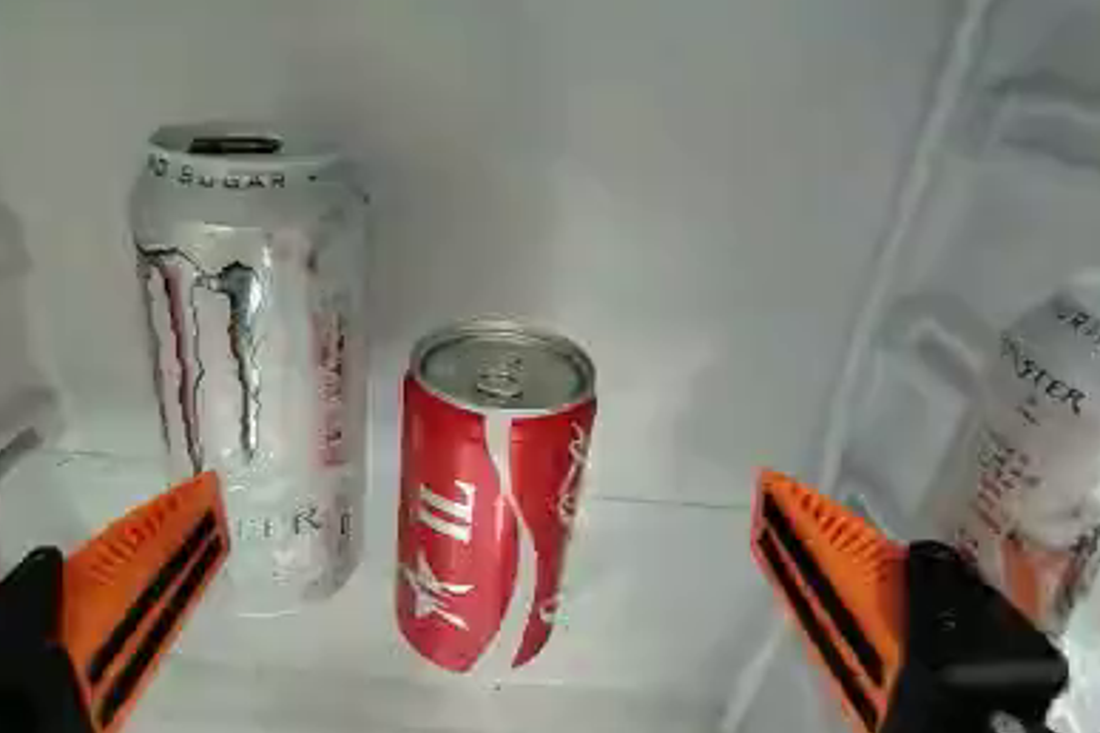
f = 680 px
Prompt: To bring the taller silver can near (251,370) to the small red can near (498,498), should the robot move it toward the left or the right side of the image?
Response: Right

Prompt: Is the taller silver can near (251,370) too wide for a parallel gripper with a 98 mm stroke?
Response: No

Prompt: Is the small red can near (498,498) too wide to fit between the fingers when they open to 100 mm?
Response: No

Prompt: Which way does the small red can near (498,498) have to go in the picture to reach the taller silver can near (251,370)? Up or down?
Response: Up

